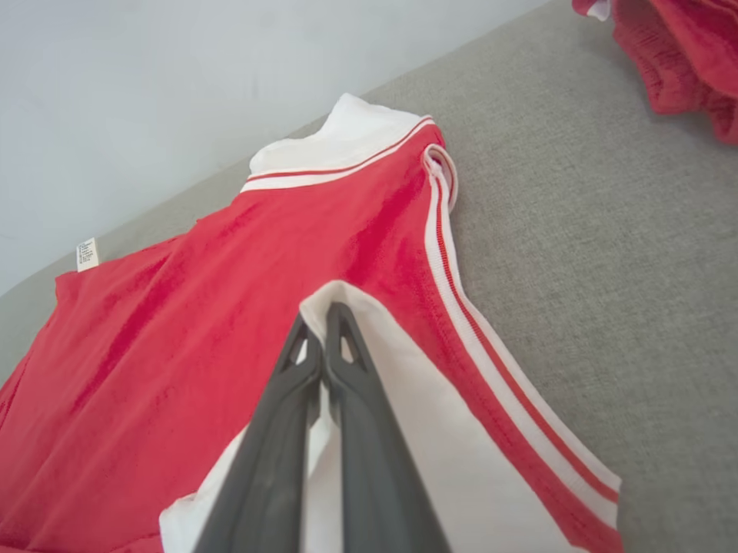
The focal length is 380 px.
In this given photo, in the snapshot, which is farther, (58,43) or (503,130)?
(58,43)

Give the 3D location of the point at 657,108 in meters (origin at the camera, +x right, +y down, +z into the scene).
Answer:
(0.135, -0.079, 0.188)

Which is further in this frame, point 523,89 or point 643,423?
point 523,89

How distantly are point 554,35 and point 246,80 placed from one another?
0.358 metres

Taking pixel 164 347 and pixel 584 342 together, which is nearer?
pixel 584 342

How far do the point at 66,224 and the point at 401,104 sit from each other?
0.630m

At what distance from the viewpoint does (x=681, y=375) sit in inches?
5.26

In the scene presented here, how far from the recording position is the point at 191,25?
435mm

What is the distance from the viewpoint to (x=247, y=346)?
0.207 metres

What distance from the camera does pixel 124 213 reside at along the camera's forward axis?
23.84 inches

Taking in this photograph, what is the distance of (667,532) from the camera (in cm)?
11.2

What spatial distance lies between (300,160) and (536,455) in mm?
244

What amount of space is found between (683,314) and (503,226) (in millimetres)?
81

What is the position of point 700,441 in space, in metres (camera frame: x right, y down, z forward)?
(0.107, 0.053, 0.122)

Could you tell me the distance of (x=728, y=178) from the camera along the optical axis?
0.167m

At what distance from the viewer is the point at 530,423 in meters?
0.140

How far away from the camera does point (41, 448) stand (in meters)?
0.235

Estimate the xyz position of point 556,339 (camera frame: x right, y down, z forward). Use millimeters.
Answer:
(75, 26, 155)

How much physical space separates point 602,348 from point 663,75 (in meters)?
0.133

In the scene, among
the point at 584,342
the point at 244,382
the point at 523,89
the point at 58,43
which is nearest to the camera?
the point at 584,342

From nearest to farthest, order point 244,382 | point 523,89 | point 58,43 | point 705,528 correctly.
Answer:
point 705,528
point 244,382
point 523,89
point 58,43

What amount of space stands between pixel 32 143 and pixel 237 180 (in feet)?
1.347

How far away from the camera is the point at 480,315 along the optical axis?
0.173 m
